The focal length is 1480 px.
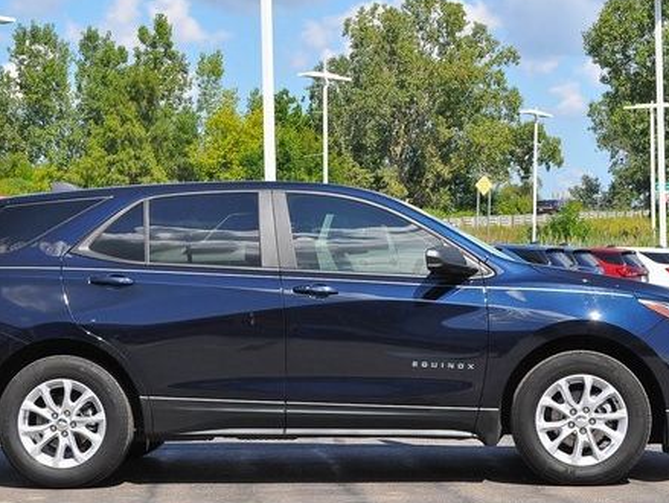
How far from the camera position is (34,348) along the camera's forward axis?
879cm

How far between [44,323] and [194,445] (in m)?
2.43

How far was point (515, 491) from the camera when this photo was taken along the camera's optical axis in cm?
855

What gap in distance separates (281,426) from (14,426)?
5.17ft

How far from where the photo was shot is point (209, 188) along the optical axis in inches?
353

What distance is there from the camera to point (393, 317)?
8.65 metres

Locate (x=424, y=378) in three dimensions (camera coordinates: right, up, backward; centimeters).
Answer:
(53, -75, -866)

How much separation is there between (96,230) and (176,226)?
1.60 feet

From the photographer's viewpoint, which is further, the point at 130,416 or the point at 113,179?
the point at 113,179

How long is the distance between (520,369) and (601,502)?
98cm

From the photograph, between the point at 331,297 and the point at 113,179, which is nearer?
the point at 331,297

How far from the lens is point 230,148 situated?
260 ft

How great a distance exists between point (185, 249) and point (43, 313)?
923 millimetres

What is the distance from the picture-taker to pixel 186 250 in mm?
8889

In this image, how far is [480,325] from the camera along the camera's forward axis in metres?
8.68

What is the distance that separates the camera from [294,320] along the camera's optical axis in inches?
340

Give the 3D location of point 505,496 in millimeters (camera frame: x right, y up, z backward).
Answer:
(970, -1390, -8383)

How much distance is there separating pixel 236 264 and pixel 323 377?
2.81ft

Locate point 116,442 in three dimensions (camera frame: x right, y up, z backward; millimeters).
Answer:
(-1277, -1120, -8616)

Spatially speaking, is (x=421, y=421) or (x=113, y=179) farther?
(x=113, y=179)

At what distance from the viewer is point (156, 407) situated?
8686 mm
